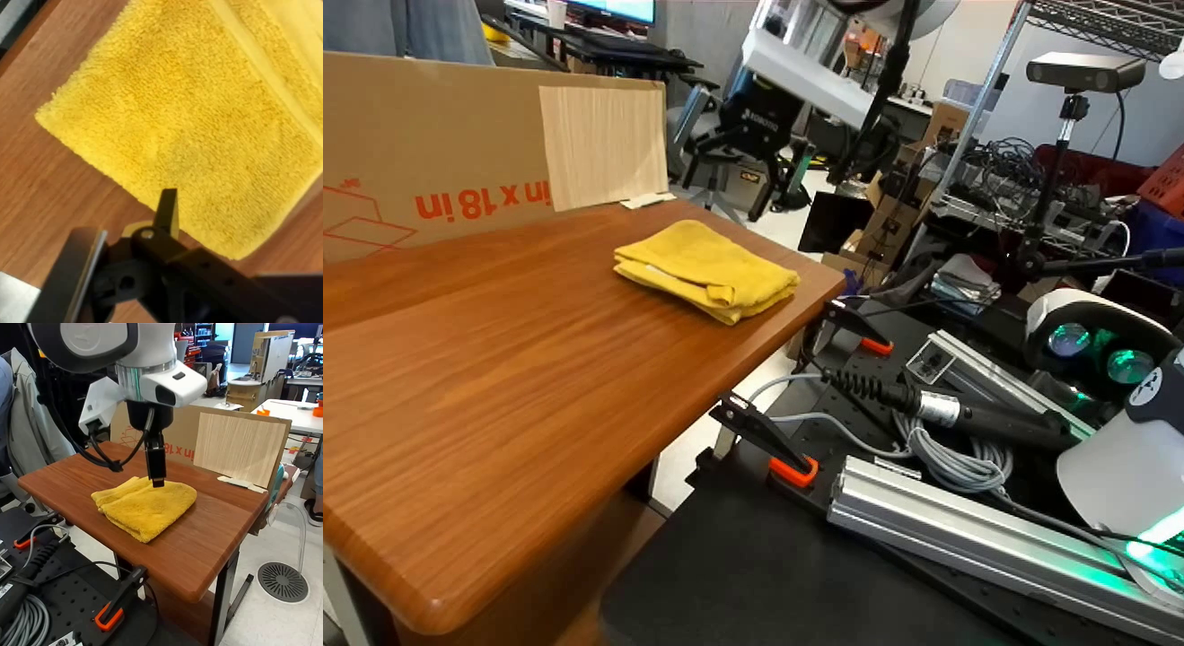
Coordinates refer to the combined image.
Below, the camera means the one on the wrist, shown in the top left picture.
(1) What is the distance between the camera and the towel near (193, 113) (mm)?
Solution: 231 mm
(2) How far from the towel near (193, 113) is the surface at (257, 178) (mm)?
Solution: 73 mm
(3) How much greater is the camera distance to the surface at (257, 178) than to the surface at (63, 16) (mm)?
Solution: 38 mm
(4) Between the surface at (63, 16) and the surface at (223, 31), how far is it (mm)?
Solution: 99 mm
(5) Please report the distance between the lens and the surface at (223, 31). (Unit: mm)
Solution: 213 mm
